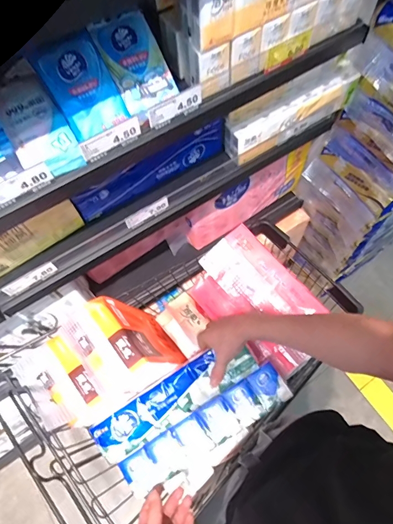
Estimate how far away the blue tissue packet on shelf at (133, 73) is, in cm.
50.5
